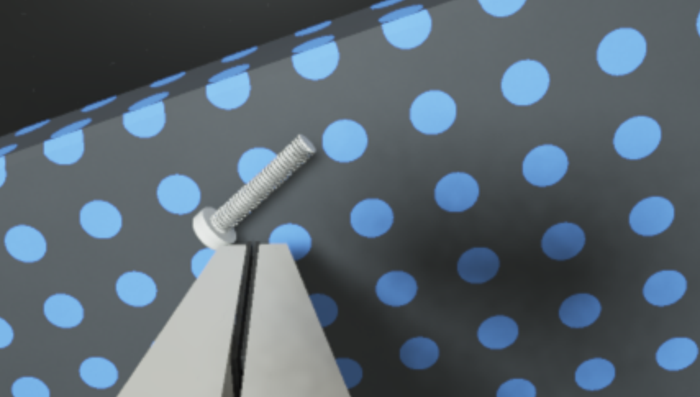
In three-dimensional space, how far apart are point (643, 110) and point (687, 86)? In centimetres, please. -> I'd say 0.9 centimeters.
In three-dimensional space, how far apart are the bolt seen at (246, 199) and point (120, 143)? In centimetres, please. -> I'd say 2.9 centimeters.
In three-dimensional space, how far apart are point (2, 40) and point (336, 230)? In centimetres, please. -> I'd say 73.4 centimeters.
Taking 30 centimeters as the threshold, is the bolt seen at (246, 199) beyond it from the camera? Return a boolean. -> False
How far is point (336, 230) from me, looking through this camera? In centimetres, please. -> 13.6 centimeters from the camera.
How far off is point (687, 86) from whoever took this picture? In centimetres, please. -> About 12.6 centimeters from the camera.
